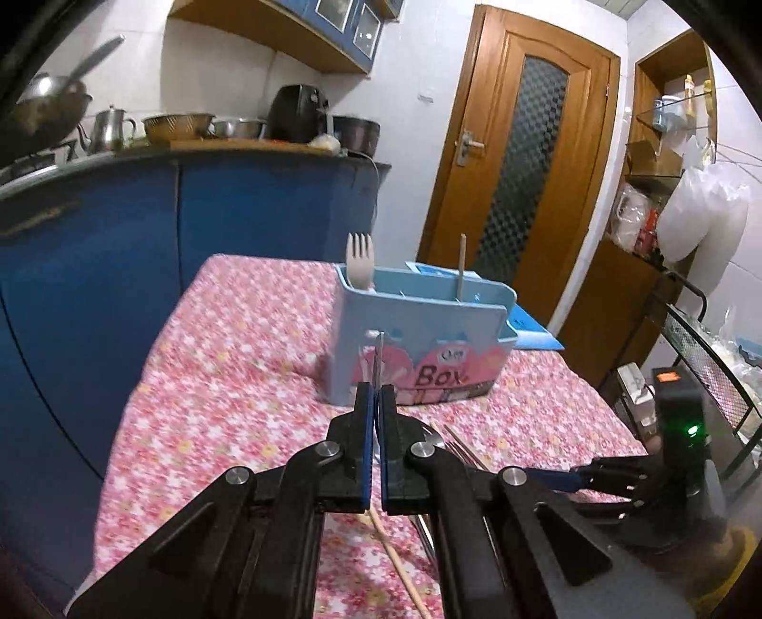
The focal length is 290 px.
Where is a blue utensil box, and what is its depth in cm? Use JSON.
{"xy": [446, 349], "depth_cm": 24.2}
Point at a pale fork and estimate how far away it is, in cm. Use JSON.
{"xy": [361, 263], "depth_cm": 25.3}
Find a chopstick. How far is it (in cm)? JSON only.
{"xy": [382, 534], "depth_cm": 15.5}
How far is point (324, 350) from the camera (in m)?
0.312
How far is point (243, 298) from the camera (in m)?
0.367
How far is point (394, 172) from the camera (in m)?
1.432
